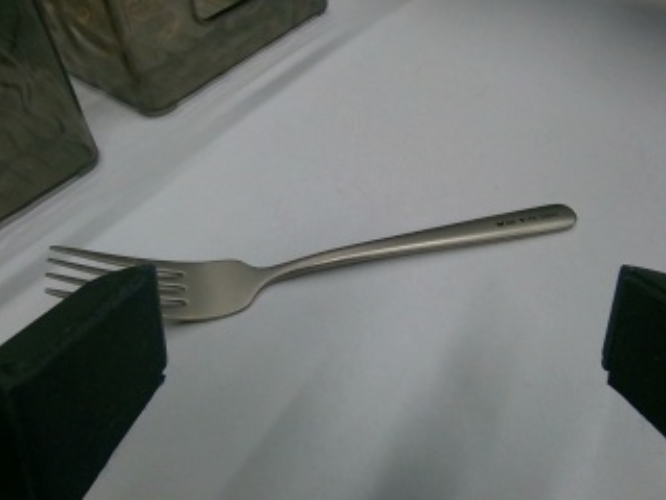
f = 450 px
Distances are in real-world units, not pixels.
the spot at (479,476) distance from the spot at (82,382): 0.110 meters.
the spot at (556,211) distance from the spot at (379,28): 0.167 meters.
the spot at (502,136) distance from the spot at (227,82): 0.143 meters.
